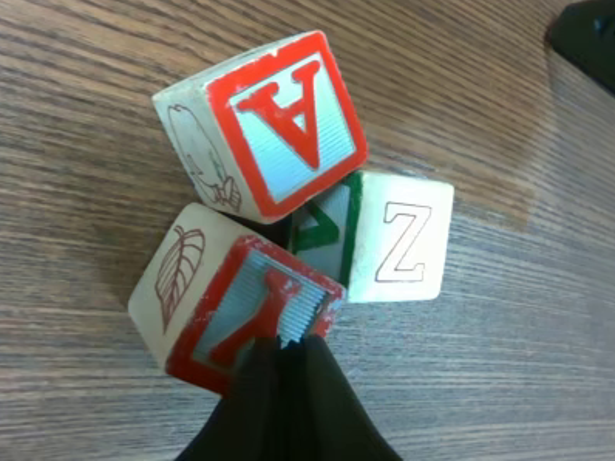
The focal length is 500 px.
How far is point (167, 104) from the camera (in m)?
0.106
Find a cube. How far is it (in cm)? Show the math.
Pixel: (224, 293)
Edge pixels: (189, 381), (270, 242)
Apparent size = √((270 - 189)² + (381 - 242)²) = 161 px
Real size ≈ 2.9 cm
Depth = focal length · real size / apparent size = 500 · 2.9 / 161 = 9.0 cm
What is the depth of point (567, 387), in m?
0.221
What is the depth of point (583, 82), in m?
0.208
